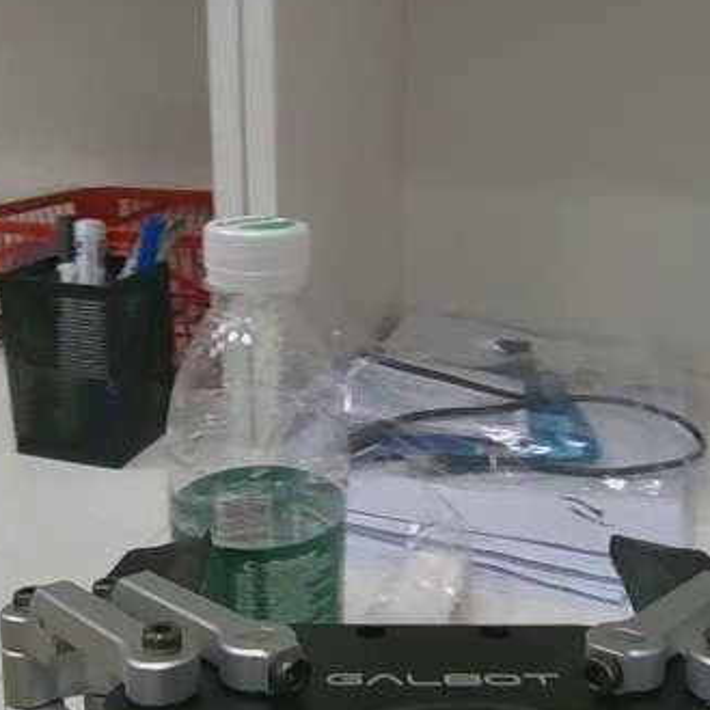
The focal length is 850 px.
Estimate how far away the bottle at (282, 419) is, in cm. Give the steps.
True size ≈ 5.6 cm
Edge pixels: (169, 419), (344, 419)
Apparent size = 344 - 169 = 175 px
Distance from the camera = focal length · true size / apparent size = 850 · 5.6 / 175 = 27.2 cm
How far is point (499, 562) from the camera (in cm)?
39.2
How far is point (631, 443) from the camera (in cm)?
48.4
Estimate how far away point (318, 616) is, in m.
0.282
